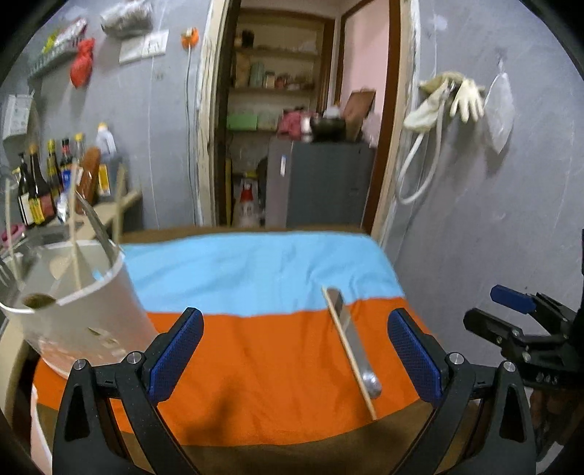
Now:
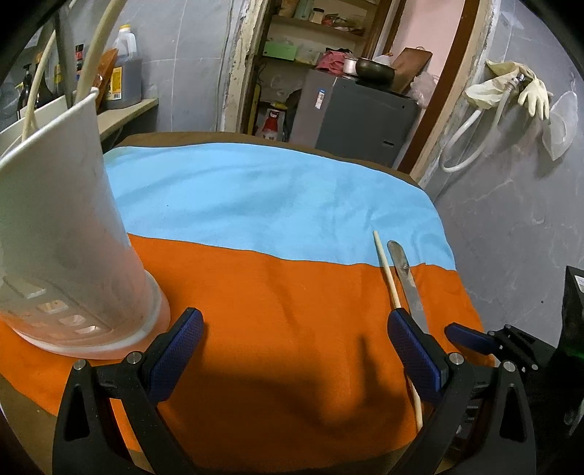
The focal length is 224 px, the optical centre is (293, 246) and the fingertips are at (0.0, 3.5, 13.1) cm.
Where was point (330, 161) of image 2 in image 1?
[277, 237]
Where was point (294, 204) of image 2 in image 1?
[250, 276]
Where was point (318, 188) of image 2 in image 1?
[268, 260]
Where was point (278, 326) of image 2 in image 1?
[240, 365]
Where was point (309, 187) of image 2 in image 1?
[261, 261]
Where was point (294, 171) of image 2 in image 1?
[249, 250]
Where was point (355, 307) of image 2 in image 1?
[297, 344]
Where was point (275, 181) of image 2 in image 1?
[236, 261]
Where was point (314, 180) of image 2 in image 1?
[265, 254]
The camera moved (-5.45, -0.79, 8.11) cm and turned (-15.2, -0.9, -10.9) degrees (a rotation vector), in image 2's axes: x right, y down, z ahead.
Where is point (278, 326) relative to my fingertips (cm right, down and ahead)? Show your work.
In image 1: (240, 365)
Lens distortion: too large to triangulate
Depth by eye ≈ 13.8 cm
Right of the camera ≈ -1.0 cm
Down from the camera ≈ 5.1 cm
From the fingertips = (right, down, depth) − fingertips = (-1.0, 5.1, 13.8) − (0.0, 3.5, 13.1) = (-1.0, 1.6, 0.7) cm
Between the fingers? maybe
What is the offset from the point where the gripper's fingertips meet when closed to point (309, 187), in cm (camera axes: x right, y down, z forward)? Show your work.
In image 1: (261, 261)
Lens distortion: small
Without the rotation = (261, 261) rotated by (15.2, 0.9, 10.9) degrees = (267, 195)
Parallax in x = 267 − 309 = -42 px
Pixels from centre = 267 − 293 = -26 px
Depth = (focal length × move right − pixels from centre × move ahead) ÷ parallax = (224 × (-5.45) − (-26) × 8.11) ÷ (-42) = (-1220.8 − (-210.86)) ÷ (-42) = -1009.94 ÷ (-42) = 24.0 cm
Right of the camera = (x − centre x) × depth ÷ focal length = (309 − 293) × 24.0 ÷ 224 = 1.7 cm
Down from the camera = (y − centre y) × depth ÷ focal length = (187 − 246) × 24.0 ÷ 224 = -6.3 cm
From the fingertips = (right, down, depth) − fingertips = (1.7, -6.3, 24.0) − (0.0, 3.5, 13.1) = (1.7, -9.8, 10.9) cm
Between the fingers? no
